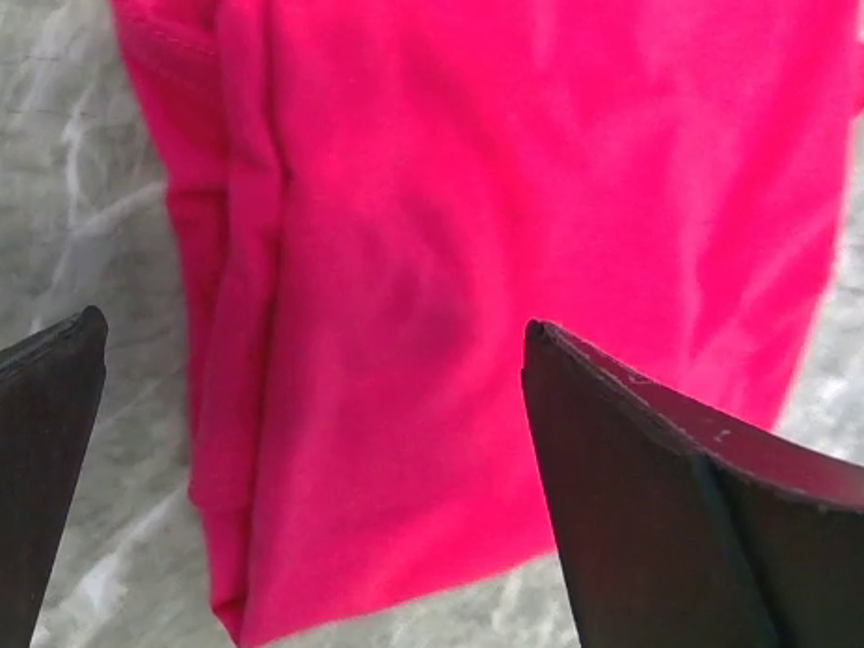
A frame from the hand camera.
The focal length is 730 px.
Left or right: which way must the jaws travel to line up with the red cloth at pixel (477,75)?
Right.
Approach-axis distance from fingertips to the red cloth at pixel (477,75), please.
6.6 centimeters.
